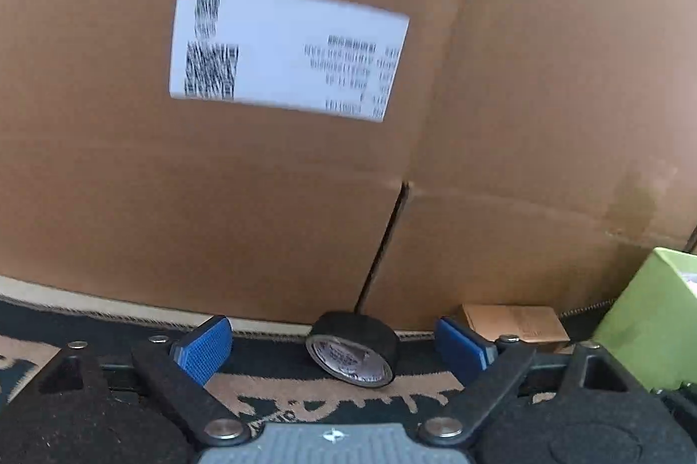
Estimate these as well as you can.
The black tape roll measures 4.4 cm across.
The estimated depth of the black tape roll from the camera is 16.8 cm.
